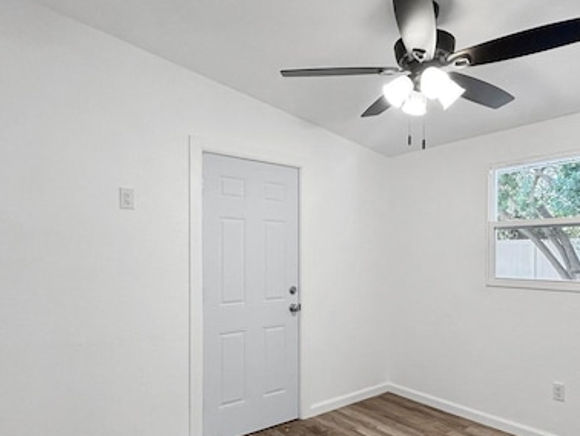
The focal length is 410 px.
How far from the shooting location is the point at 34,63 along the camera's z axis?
253 centimetres

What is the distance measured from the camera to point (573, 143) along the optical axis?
2.68 metres

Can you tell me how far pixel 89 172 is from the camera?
261 cm

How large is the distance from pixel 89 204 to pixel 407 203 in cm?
261

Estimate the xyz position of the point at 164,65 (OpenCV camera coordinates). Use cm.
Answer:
(-79, -96, 295)

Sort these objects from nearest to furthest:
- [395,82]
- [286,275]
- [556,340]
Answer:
[395,82] < [556,340] < [286,275]

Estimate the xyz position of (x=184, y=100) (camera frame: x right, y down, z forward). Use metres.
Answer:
(-0.68, -0.76, 2.99)

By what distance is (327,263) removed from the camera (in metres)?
3.57

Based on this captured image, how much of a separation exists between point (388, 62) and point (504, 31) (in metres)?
0.65

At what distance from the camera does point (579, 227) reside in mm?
2625

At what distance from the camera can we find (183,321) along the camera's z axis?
2811 mm

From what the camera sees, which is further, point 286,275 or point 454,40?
point 286,275

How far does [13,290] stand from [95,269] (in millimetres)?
404

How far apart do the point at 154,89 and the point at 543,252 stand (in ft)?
9.54

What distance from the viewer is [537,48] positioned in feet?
5.10

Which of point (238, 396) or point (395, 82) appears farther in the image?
point (238, 396)

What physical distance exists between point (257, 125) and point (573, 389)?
2.95m

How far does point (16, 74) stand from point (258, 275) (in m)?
1.83

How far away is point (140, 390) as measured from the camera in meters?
2.61

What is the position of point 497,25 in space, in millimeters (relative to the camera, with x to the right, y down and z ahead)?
(1048, -944, 2080)

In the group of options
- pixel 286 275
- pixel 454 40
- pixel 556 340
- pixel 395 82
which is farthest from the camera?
pixel 286 275

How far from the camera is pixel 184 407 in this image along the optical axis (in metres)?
2.74

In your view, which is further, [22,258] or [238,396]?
[238,396]
